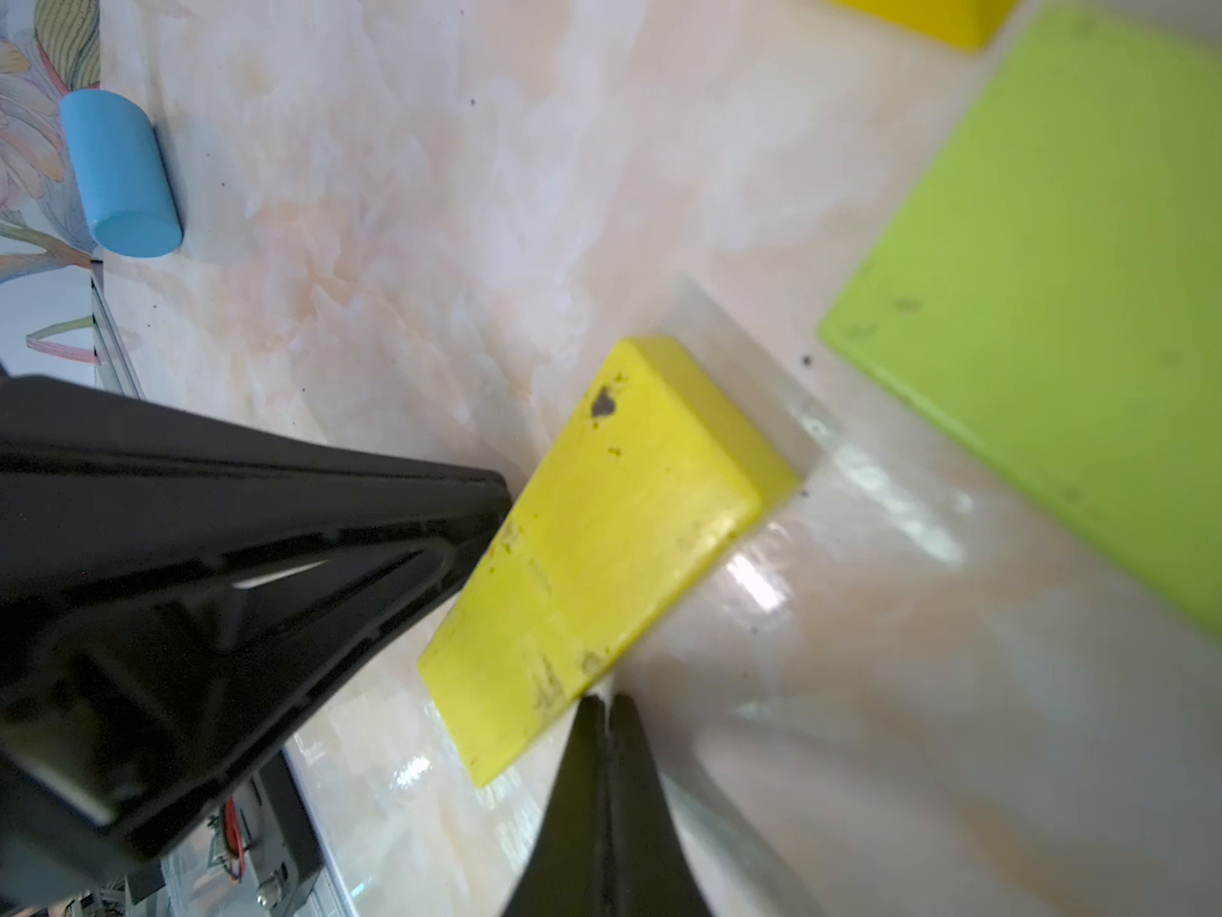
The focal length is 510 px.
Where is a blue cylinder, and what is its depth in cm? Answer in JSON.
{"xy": [130, 212], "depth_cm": 20.9}
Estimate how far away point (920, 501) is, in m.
0.062
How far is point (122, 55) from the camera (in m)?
0.253
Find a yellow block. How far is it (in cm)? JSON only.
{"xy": [659, 472], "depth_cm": 6.4}
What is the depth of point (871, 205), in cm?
6.1
